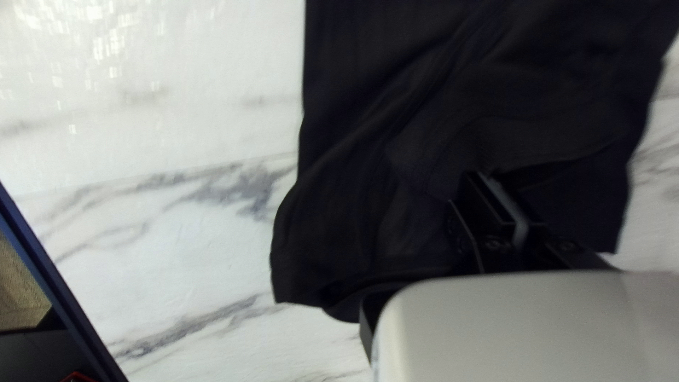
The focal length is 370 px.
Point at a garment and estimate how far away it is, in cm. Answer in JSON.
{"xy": [498, 88], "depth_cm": 22.4}
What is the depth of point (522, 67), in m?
0.224
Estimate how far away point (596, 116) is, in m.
0.234
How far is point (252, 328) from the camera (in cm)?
32.7
